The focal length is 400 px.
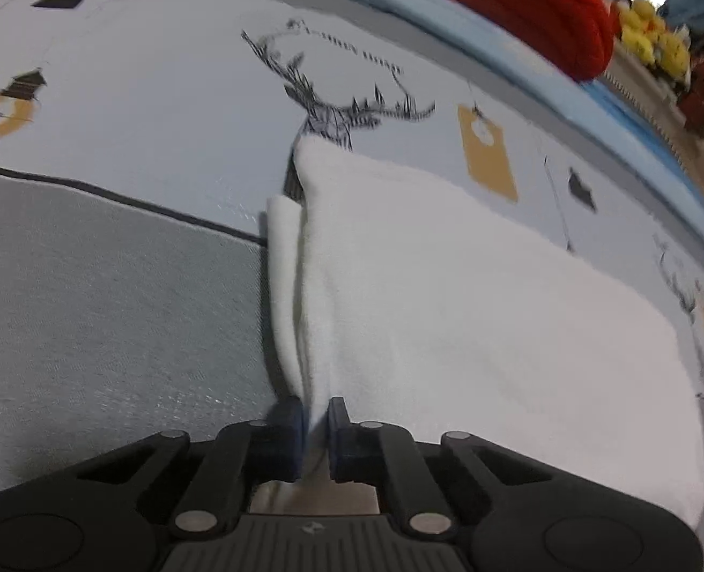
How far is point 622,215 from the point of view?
48.5cm

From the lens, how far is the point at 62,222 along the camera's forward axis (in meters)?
0.174

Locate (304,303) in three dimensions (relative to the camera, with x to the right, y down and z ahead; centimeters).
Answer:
(-2.0, 0.7, 17.1)

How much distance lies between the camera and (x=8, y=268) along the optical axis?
0.493 ft

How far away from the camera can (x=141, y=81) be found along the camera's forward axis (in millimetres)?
238

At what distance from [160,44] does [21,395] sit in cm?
29.0

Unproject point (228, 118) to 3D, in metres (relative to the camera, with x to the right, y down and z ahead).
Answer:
(-0.084, -0.119, 0.252)

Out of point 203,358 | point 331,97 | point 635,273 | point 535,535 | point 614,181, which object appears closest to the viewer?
point 535,535

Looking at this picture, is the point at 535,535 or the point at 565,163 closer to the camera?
the point at 535,535

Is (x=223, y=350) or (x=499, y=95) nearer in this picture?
(x=223, y=350)

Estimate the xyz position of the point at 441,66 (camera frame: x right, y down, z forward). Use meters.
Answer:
(0.115, -0.272, 0.432)

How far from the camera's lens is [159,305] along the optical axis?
18.0 centimetres

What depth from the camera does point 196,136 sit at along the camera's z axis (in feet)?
0.769

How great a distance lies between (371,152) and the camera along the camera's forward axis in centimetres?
29.3

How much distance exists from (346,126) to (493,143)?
181mm

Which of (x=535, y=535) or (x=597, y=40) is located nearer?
(x=535, y=535)

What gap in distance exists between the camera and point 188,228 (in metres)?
0.205

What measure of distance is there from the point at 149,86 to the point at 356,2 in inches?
13.80

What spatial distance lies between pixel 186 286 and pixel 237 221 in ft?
0.166

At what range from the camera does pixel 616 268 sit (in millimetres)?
400

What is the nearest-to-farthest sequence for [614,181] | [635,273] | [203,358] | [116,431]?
[116,431] → [203,358] → [635,273] → [614,181]

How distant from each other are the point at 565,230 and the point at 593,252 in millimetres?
50

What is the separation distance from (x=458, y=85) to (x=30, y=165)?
439mm
